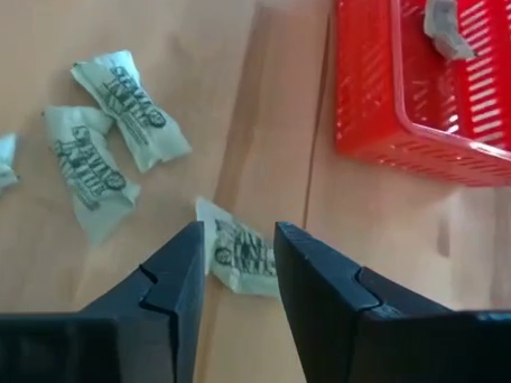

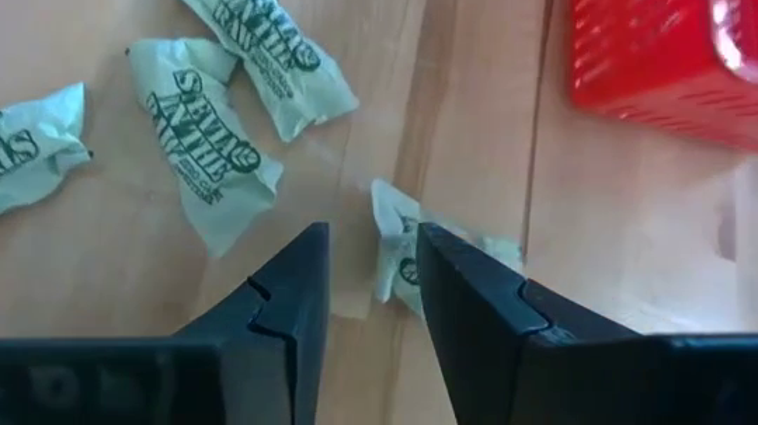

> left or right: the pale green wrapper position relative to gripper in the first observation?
left
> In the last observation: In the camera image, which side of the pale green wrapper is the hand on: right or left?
right
